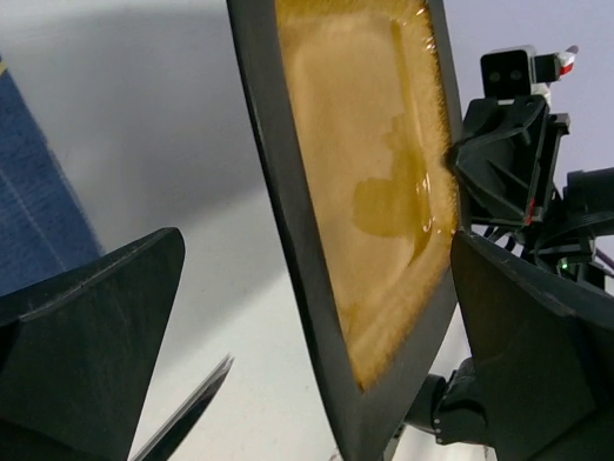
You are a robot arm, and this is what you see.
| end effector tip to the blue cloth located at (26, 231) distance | 0.15 meters. |
